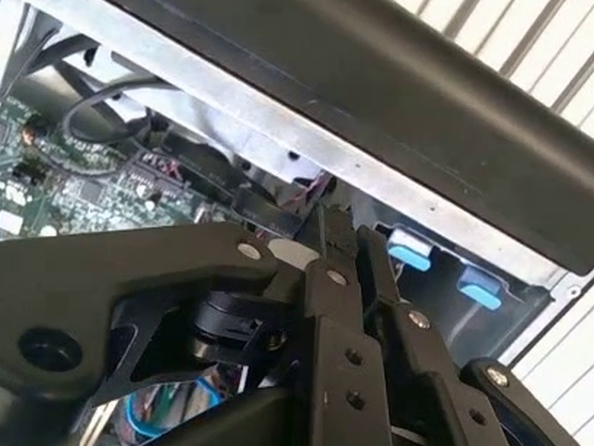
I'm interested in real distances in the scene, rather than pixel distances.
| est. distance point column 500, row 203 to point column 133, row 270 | 13 cm |
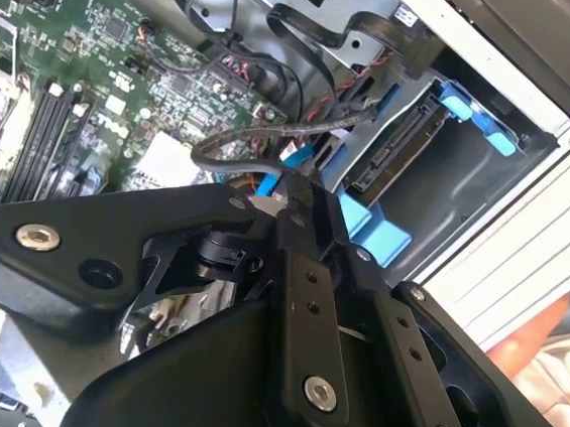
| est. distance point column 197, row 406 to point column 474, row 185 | 22 cm |
